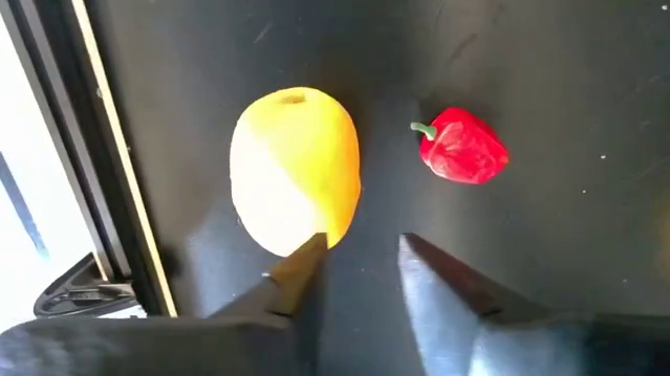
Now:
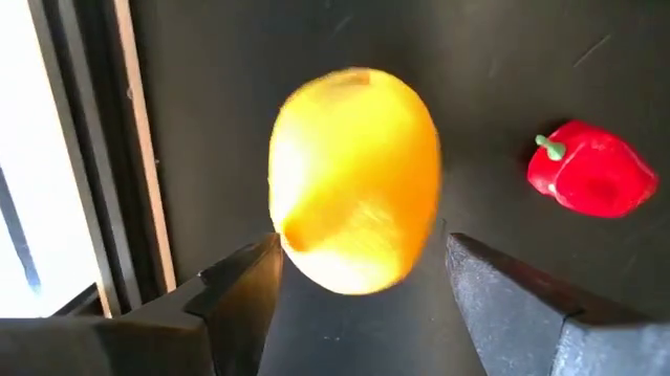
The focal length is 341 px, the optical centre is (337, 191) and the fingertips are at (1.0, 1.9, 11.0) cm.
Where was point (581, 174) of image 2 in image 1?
[448, 151]
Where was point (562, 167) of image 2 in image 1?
[434, 145]
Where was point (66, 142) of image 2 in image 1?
[51, 137]
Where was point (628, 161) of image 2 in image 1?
[482, 140]
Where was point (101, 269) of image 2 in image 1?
[93, 238]
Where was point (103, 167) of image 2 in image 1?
[83, 155]
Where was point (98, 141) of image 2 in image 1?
[77, 135]
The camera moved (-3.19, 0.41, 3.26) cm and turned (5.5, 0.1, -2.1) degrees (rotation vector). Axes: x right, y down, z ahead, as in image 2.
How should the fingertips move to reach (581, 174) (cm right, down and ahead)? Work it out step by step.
In image 1: (448, 151)
Lens distortion: small
Without the rotation = (448, 151) rotated by (-5.5, -0.1, 2.1) degrees = (447, 188)
Disparity in x = 447 - 581 = -134 px
Pixels from centre = 447 - 337 = 110 px
Depth = (focal length · move right - pixels from centre · move ahead) / disparity = (341 · (-3.19) - 110 · 3.26) / (-134) = (-1087.79 - 358.6) / (-134) = -1446.39 / (-134) = 10.8 cm
Right of the camera = (x - centre x) · depth / focal length = (581 - 337) · 10.8 / 341 = 7.7 cm
Down from the camera = (y - centre y) · depth / focal length = (174 - 191) · 10.8 / 341 = -0.5 cm
From the fingertips = (right, down, depth) - fingertips = (7.7, -0.5, 10.8) - (1.0, 1.9, 11.0) = (6.7, -2.4, -0.2) cm
Would closing now pinch that exact spot? no
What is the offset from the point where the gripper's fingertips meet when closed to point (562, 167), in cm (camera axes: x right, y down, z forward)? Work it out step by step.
In image 1: (434, 145)
Lens distortion: small
Without the rotation = (434, 145) rotated by (-5.5, -0.1, 2.1) degrees = (434, 182)
Disparity in x = 434 - 562 = -128 px
Pixels from centre = 434 - 337 = 97 px
Depth = (focal length · move right - pixels from centre · move ahead) / disparity = (341 · (-3.19) - 97 · 3.26) / (-128) = (-1087.79 - 316.22) / (-128) = -1404.01 / (-128) = 11.0 cm
Right of the camera = (x - centre x) · depth / focal length = (562 - 337) · 11.0 / 341 = 7.3 cm
Down from the camera = (y - centre y) · depth / focal length = (167 - 191) · 11.0 / 341 = -0.8 cm
From the fingertips = (right, down, depth) - fingertips = (7.3, -0.8, 11.0) - (1.0, 1.9, 11.0) = (6.3, -2.7, 0.0) cm
Would closing now pinch that exact spot? no
